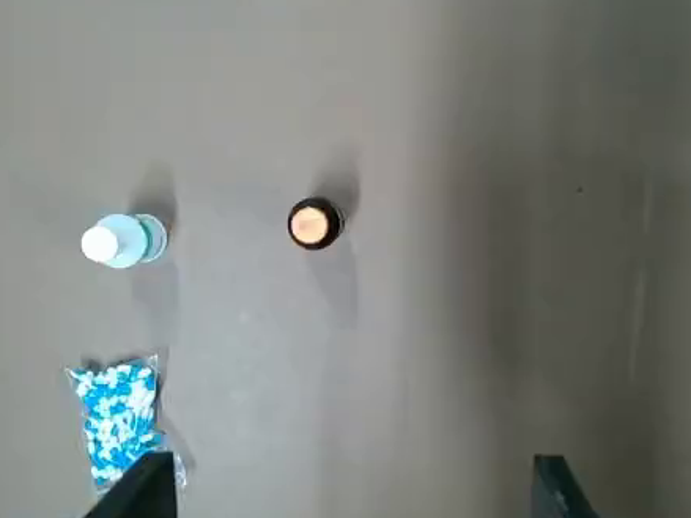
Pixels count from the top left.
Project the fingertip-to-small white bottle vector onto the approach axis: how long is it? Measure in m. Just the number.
0.350
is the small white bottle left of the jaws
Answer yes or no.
Yes.
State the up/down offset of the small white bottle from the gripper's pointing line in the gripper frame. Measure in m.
up 0.027
